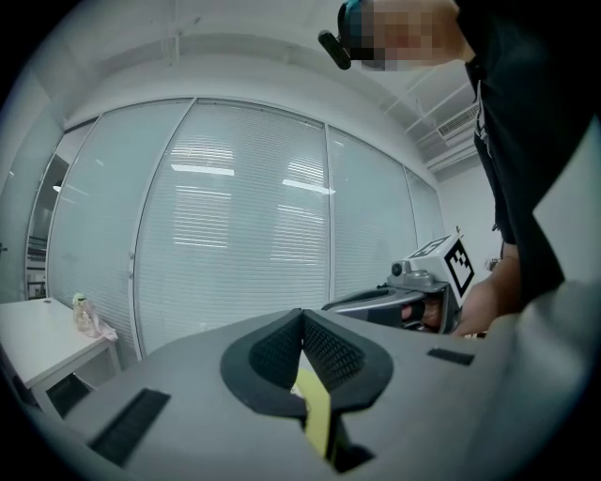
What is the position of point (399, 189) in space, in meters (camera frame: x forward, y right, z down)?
(1.244, 1.032, -0.519)

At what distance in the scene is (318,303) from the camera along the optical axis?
0.792 m

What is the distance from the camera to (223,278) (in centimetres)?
64.9

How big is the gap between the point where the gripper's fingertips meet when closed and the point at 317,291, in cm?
74.3

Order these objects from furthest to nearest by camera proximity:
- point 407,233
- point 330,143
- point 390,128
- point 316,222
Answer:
1. point 390,128
2. point 407,233
3. point 330,143
4. point 316,222

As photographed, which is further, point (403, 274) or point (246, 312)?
point (246, 312)

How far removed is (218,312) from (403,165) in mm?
2215

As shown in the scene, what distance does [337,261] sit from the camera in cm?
85.4

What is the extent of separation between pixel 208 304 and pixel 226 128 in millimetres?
1096

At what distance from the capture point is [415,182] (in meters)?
1.429

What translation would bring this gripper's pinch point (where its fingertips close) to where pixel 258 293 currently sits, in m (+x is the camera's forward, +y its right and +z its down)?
(0.585, -0.222, 0.230)

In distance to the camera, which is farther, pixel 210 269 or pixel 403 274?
pixel 210 269

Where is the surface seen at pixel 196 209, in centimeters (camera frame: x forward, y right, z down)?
(64.1, -54.2, -16.0)

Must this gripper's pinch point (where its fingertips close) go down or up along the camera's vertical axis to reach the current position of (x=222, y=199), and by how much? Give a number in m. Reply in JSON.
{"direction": "up", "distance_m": 0.268}

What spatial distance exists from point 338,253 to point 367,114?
6.030 feet

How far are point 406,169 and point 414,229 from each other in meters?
0.781

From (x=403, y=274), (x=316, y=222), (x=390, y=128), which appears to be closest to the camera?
(x=403, y=274)

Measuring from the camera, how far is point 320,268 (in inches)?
32.47

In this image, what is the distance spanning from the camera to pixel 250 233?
72.4cm

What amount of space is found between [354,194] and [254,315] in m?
1.028

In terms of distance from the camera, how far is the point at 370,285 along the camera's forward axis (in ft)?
3.030

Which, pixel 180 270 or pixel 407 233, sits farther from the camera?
pixel 407 233

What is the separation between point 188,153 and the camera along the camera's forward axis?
0.644m

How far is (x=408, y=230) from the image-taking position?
1.182 metres

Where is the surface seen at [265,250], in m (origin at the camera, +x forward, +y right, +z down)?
(0.738, -0.183, 0.059)

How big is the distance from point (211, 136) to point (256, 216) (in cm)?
63.7

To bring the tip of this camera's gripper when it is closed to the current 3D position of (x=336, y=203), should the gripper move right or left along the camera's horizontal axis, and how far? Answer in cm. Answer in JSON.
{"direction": "right", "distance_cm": 24.0}
